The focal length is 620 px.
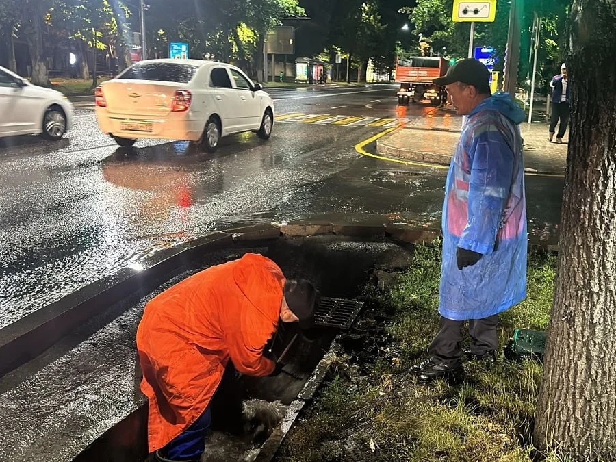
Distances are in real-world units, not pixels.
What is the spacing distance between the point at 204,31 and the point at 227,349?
1701 inches

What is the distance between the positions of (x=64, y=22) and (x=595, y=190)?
33005mm

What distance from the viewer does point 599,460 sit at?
2.57 m

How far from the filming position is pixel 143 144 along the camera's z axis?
12645mm

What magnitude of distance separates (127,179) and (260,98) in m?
5.37

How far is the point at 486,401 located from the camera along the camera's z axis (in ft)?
10.2

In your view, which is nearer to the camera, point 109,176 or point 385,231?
point 385,231

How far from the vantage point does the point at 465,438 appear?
9.12 feet

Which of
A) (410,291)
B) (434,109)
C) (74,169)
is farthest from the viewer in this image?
(434,109)

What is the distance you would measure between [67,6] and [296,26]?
4384 centimetres

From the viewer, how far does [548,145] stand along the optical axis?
14.1m

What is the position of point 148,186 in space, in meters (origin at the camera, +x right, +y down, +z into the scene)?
(-2.22, -0.62, 8.71)

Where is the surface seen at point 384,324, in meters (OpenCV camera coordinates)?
(0.53, 0.65, 4.31)

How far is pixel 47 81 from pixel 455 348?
3320cm

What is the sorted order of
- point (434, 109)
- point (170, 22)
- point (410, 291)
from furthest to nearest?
point (170, 22) > point (434, 109) > point (410, 291)

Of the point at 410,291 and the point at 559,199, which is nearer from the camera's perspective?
the point at 410,291

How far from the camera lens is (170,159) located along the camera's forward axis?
11.1m

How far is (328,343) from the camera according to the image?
433cm

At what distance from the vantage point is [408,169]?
35.9 ft

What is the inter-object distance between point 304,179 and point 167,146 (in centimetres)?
419

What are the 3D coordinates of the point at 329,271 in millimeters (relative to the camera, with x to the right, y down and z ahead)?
(197, 368, 5637)

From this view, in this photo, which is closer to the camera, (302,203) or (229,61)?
(302,203)

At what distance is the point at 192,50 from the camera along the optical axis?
4328 cm
